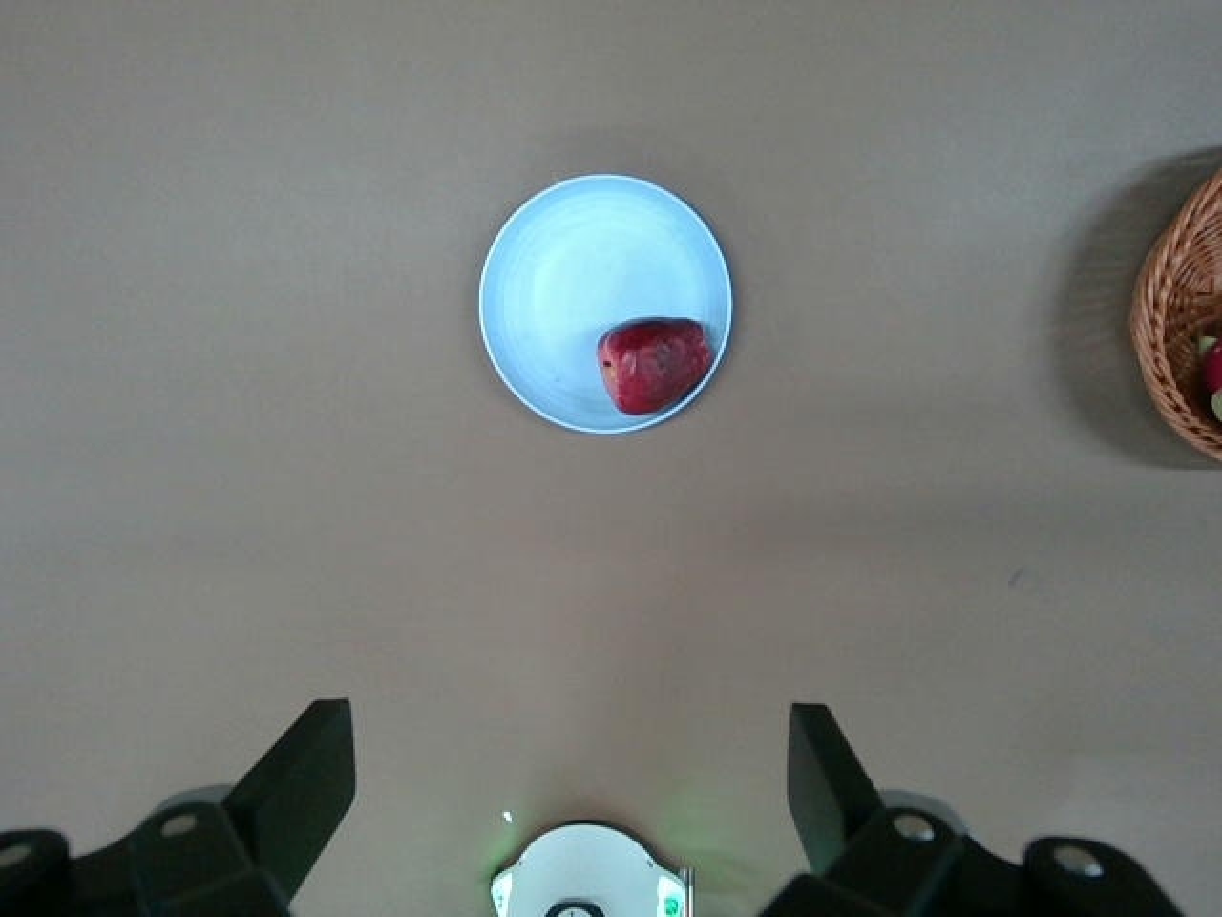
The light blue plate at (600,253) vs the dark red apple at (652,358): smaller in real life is the dark red apple.
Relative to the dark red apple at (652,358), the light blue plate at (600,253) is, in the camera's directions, 3.9 centimeters to the left, 8.7 centimeters up and 2.8 centimeters forward.
